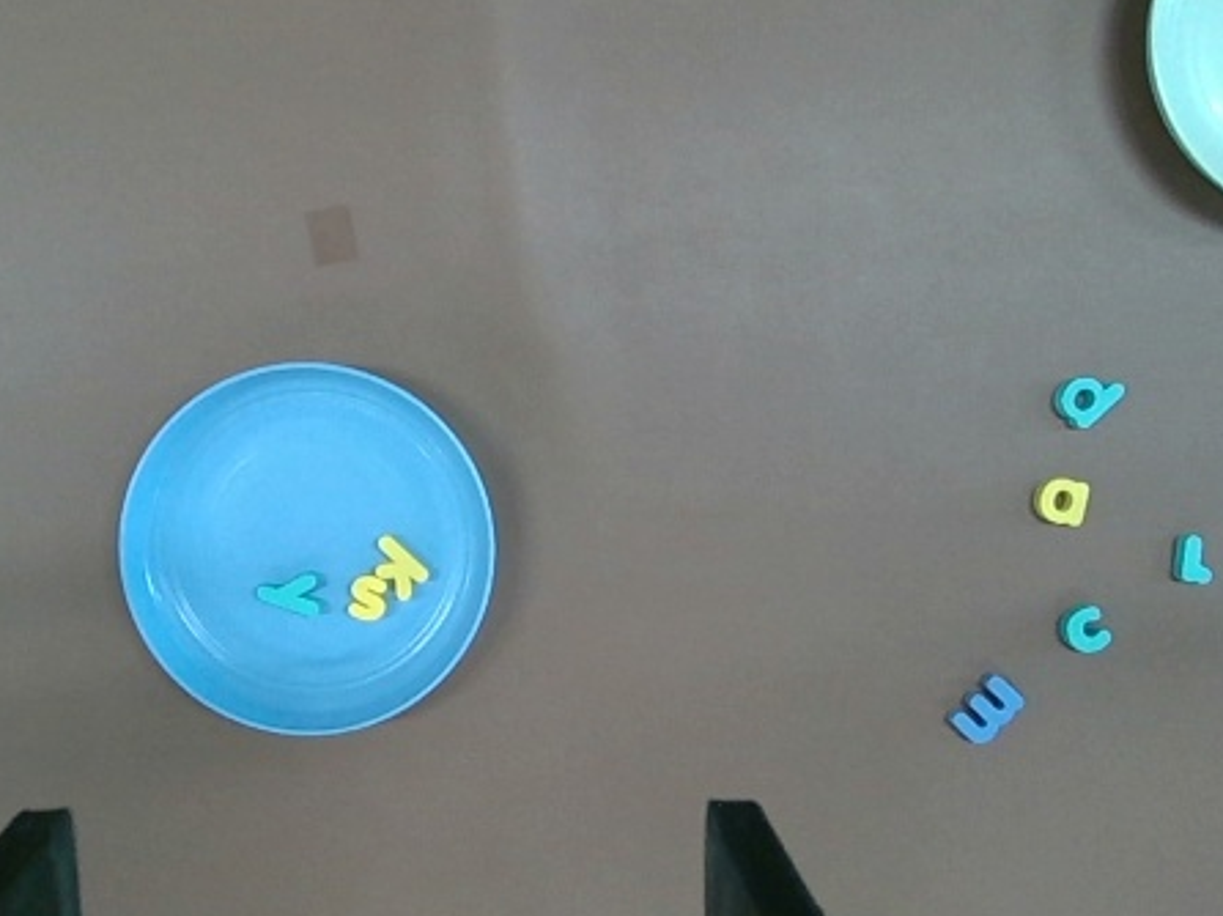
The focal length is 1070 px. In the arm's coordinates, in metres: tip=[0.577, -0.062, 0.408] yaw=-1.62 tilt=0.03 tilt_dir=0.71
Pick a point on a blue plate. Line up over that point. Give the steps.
Blue plate: at (305, 522)
Where the gripper would land: (461, 490)
Offset right in the picture: about -0.085 m
Offset up in the picture: about -0.017 m
Picture right, in the arm's axes = (cos(yaw), sin(yaw)) = (cos(-1.62), sin(-1.62)) = (-0.049, -0.999)
Picture up, in the arm's axes = (-sin(yaw), cos(yaw)) = (0.999, -0.049)
Move = offset right * picture right + offset up * picture up = -0.085 * (-0.049, -0.999) + (-0.017) * (0.999, -0.049) = (-0.013, 0.086) m
Goal = tip + move = (0.577, -0.062) + (-0.013, 0.086) = (0.564, 0.024) m
Distance to move = sqrt((-0.013)^2 + 0.086^2) = 0.087 m
Lined up to begin with (within 0.02 m)? 0.087 >= 0.02, so no
